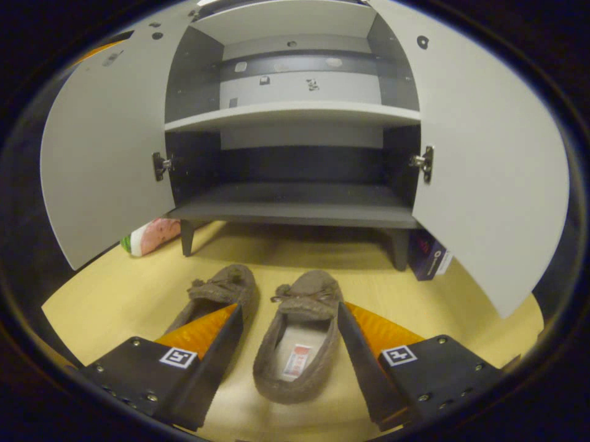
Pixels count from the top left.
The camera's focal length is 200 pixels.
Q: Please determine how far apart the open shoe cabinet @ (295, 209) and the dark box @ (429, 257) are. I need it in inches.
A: 10.1 in
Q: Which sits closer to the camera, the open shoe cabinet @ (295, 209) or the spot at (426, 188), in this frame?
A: the spot at (426, 188)
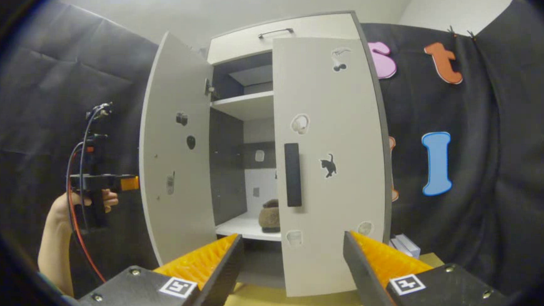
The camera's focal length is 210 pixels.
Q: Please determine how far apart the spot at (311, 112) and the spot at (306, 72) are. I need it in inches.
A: 4.5 in
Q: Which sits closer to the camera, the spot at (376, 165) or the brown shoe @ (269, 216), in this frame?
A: the spot at (376, 165)
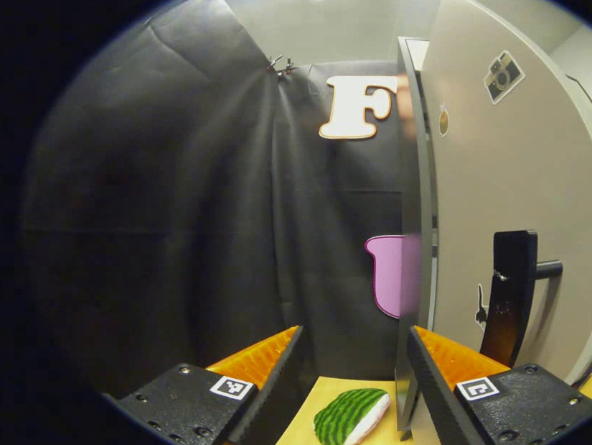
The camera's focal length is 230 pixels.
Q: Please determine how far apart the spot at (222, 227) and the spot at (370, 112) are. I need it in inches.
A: 22.0 in
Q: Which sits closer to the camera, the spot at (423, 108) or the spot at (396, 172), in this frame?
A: the spot at (423, 108)
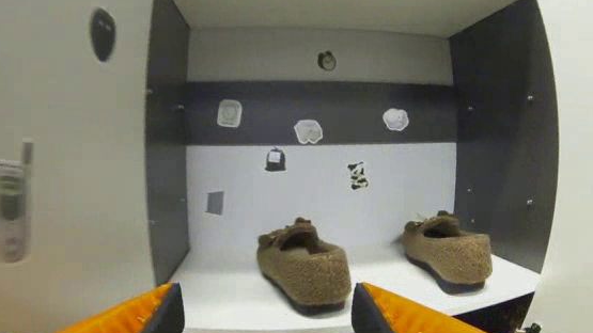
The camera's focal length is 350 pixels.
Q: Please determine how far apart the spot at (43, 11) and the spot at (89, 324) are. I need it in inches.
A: 6.1 in
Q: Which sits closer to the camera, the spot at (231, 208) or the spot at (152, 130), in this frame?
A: the spot at (152, 130)
